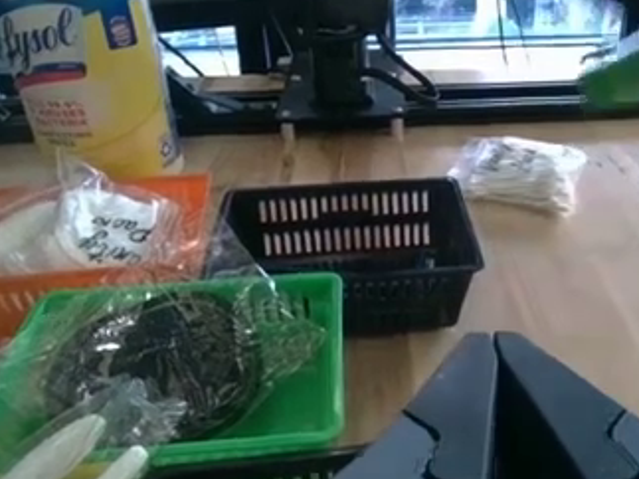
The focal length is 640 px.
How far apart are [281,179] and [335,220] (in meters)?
0.14

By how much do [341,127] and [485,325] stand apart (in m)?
0.32

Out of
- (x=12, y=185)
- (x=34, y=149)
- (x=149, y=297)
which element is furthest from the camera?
(x=34, y=149)

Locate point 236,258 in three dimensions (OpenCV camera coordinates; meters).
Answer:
(-0.043, 0.010, 0.365)

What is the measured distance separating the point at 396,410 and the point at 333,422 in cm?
8.6

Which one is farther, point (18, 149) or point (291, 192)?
point (18, 149)

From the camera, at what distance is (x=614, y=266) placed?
0.42 m

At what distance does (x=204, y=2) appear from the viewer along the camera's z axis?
0.97 m

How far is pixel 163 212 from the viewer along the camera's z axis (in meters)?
0.43

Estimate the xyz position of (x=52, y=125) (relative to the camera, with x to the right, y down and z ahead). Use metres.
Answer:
(-0.196, -0.085, 0.523)

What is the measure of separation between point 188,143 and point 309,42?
15.4 centimetres

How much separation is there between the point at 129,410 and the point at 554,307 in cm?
26.0

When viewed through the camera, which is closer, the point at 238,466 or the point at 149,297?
the point at 238,466

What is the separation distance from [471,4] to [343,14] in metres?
3.26

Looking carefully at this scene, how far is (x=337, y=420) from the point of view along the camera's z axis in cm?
25.9

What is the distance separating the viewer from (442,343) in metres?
0.37

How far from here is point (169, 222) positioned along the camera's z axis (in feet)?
1.41

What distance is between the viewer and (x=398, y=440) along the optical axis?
6.6cm

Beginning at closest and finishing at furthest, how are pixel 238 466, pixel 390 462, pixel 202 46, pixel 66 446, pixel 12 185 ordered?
pixel 390 462 → pixel 66 446 → pixel 238 466 → pixel 12 185 → pixel 202 46

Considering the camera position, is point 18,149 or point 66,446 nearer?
point 66,446

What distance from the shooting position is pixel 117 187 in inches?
17.29

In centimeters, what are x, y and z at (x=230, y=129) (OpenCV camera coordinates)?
(-8.5, -11.0, 66.6)

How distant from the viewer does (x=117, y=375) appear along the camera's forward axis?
0.31 m
